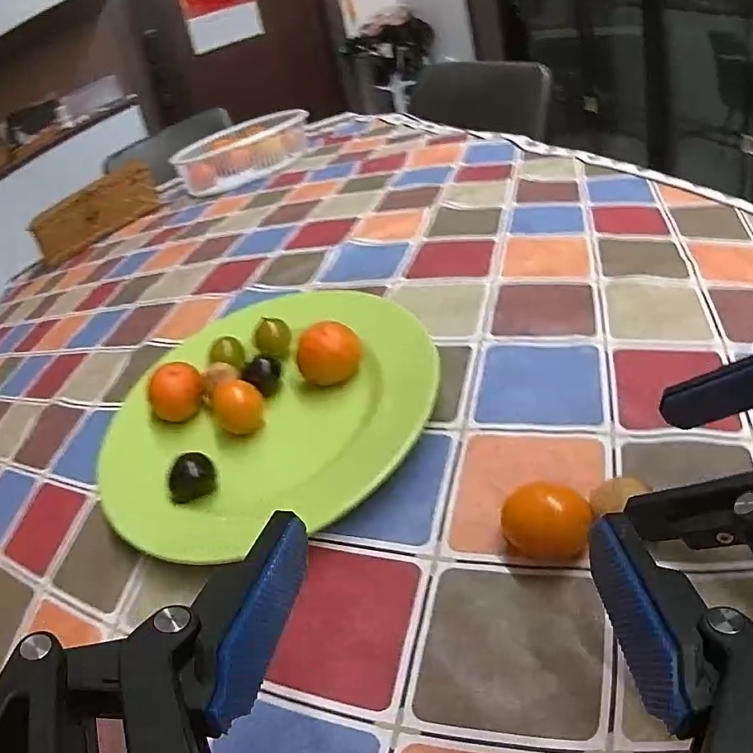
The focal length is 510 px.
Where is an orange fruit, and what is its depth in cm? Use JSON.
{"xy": [543, 519], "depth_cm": 19.0}
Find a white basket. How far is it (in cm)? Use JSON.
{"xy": [253, 149], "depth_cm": 74.0}
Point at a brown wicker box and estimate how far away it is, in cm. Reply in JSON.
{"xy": [124, 194], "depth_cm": 73.5}
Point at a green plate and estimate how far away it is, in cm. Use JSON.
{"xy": [327, 445], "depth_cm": 26.7}
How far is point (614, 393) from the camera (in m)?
0.268
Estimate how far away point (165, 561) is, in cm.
22.6
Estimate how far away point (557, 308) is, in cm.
33.6
